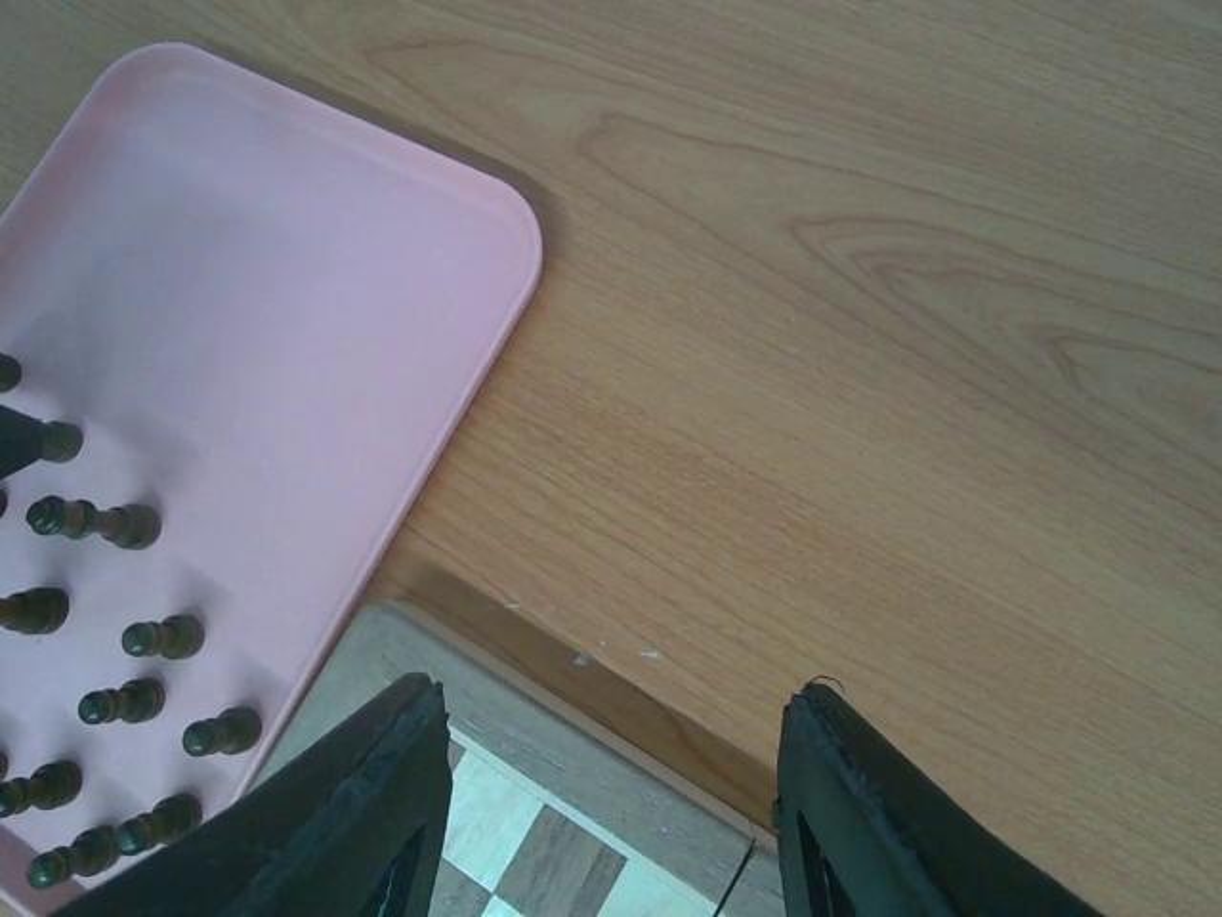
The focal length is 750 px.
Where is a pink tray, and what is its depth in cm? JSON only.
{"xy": [260, 291], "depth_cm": 30.1}
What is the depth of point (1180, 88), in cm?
27.4
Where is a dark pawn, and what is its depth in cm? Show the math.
Location: (235, 730)
Edge pixels: (183, 733), (260, 729)
Size in the image = √((260 − 183)² + (733 − 729)²) = 77 px
Real size ≈ 2.6 cm
Depth = focal length × real size ÷ size in the image = 750 × 2.6 ÷ 77 = 25.3 cm
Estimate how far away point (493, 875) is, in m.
0.225
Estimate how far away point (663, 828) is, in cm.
22.2
